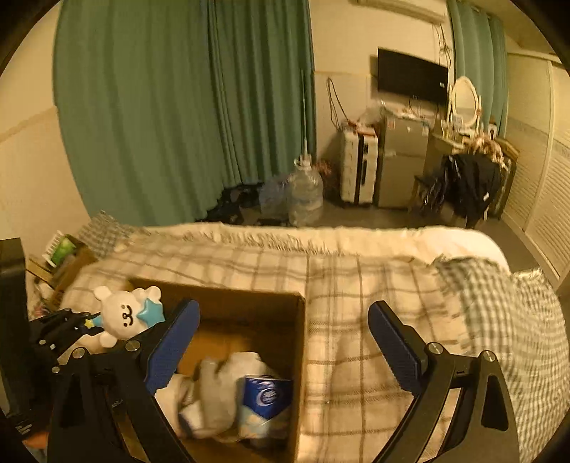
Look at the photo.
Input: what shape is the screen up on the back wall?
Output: a flat rectangle
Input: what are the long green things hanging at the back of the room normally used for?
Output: they're curtains, used to block light or give privacy.
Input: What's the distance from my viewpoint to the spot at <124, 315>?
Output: The camera is 0.134 metres from the spot at <124, 315>.
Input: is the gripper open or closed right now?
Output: the gripper is open, with its two fingers spread apart.
